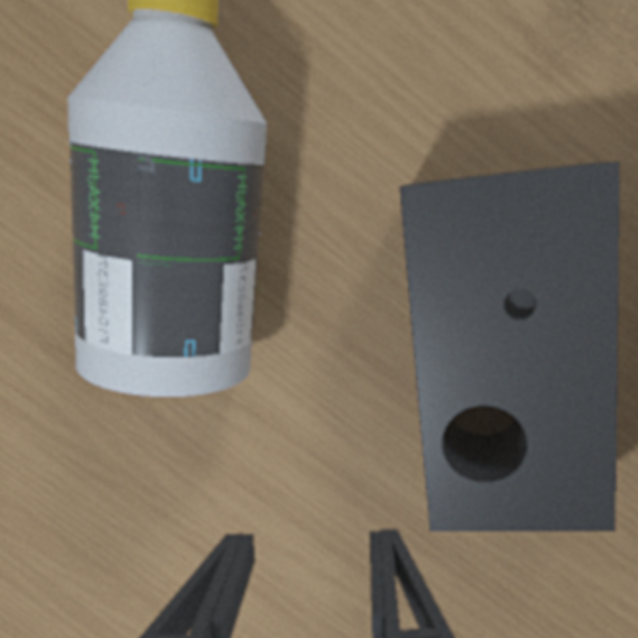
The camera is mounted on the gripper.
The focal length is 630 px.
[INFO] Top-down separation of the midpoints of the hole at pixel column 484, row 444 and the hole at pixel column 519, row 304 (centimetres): 5
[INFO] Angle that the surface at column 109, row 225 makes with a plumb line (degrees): 81
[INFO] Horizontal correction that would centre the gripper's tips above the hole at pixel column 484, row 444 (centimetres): 5
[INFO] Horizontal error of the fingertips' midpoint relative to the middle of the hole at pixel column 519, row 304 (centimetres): 4
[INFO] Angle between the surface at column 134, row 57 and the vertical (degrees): 52
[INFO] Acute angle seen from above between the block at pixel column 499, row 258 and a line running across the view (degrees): 83
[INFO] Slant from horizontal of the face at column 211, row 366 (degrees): 55
